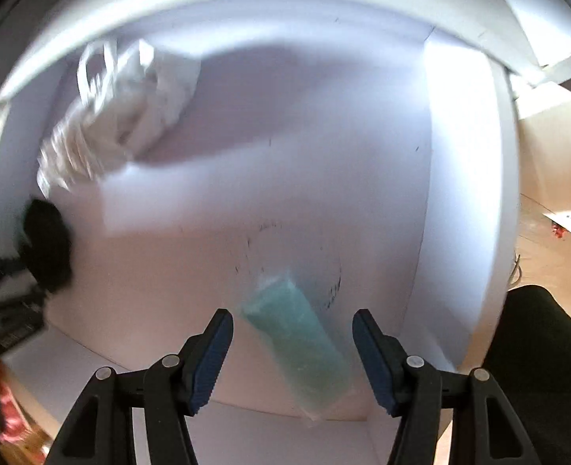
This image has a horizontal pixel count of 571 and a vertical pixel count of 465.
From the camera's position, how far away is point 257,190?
15.9cm

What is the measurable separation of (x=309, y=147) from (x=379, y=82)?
8.0 centimetres

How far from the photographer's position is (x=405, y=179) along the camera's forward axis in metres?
0.15

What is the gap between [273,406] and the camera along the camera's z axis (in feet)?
0.55

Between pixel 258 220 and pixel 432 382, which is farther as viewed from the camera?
pixel 258 220

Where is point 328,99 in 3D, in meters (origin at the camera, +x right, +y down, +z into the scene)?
(0.030, -0.095, 0.153)

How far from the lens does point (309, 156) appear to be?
156 mm

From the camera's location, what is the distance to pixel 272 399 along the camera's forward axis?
166 millimetres

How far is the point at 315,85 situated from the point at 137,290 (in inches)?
8.28

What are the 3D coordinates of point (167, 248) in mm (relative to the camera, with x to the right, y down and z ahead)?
(-88, 11, 166)

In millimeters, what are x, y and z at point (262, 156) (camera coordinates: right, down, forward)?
(-16, -51, 158)

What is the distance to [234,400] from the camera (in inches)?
6.62

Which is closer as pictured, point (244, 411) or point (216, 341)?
point (216, 341)

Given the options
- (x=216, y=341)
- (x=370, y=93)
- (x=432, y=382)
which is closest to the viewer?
(x=432, y=382)

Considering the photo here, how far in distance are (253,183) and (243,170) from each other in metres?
0.01

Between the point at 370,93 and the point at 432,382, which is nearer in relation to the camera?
the point at 432,382

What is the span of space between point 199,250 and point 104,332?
0.14 metres

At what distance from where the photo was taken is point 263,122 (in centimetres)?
15.6

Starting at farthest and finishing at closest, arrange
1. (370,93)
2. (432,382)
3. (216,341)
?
(370,93)
(216,341)
(432,382)

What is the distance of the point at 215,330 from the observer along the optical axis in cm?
9.8

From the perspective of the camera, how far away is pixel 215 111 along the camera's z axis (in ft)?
0.52

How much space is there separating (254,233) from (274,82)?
111 mm

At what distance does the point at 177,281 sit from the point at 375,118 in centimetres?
18.6
